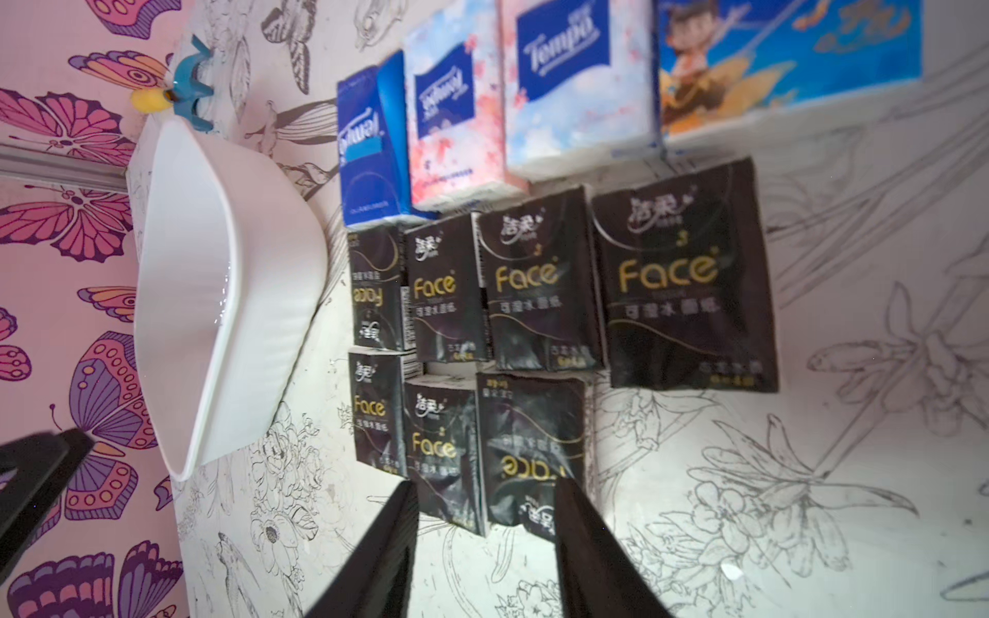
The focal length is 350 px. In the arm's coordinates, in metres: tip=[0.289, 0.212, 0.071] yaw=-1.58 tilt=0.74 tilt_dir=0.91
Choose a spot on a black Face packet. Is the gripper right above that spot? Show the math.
Black Face packet: at (681, 247)
Where the gripper would land: (556, 443)
Gap right in the picture ≈ 0.039 m
Gap up in the picture ≈ 0.066 m
Picture right, in the arm's axes = (cos(yaw), sin(yaw)) = (cos(-1.58), sin(-1.58)) = (-0.009, -1.000)
Picture up, in the arm's axes = (-sin(yaw), cos(yaw)) = (1.000, -0.009)
Move = gap right · picture right + gap up · picture up = 0.039 · (-0.009, -1.000) + 0.066 · (1.000, -0.009) = (0.066, -0.040) m
New position = tip + move = (0.289, 0.212) + (0.066, -0.040) = (0.355, 0.172) m
Distance to move = √(0.066² + (-0.040)²) = 0.077 m
Lined up (within 0.02 m)? 0.077 ≥ 0.02, so no
